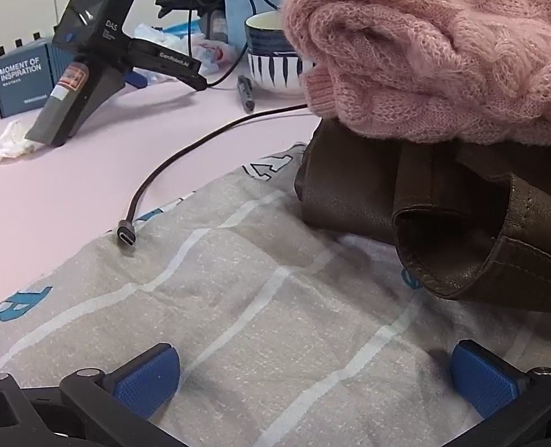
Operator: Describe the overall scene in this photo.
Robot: A pale pink surface is partly covered by a grey cloth with white stripes and printed lettering, with a pink knitted item resting on a dark brown item at the right. A black cable, a patterned blue-and-white cup, a dark box with white text and a black robot arm-like device are towards the back. Two blue-padded gripper fingers reach in from the bottom corners.
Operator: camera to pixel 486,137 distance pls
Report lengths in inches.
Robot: I'd say 6.5 inches.
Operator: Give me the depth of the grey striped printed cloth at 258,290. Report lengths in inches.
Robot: About 6.7 inches from the camera.
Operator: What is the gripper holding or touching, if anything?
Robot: Nothing; its jaws are open and empty.
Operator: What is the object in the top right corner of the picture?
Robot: It is a pink knitted item, folded or bunched up.
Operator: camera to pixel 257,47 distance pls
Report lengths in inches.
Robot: 16.5 inches or so.
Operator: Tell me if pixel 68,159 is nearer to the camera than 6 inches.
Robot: No
